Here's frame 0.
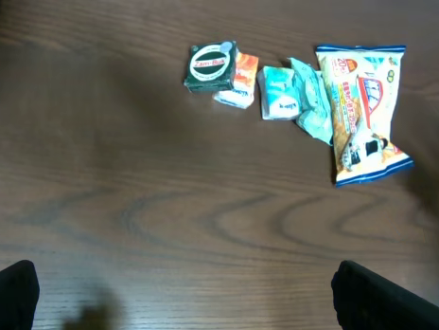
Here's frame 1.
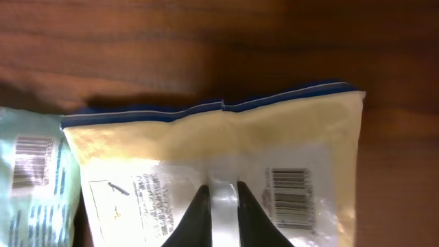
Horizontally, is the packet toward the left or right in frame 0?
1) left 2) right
2) right
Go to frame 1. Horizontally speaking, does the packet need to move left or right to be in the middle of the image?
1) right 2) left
1) right
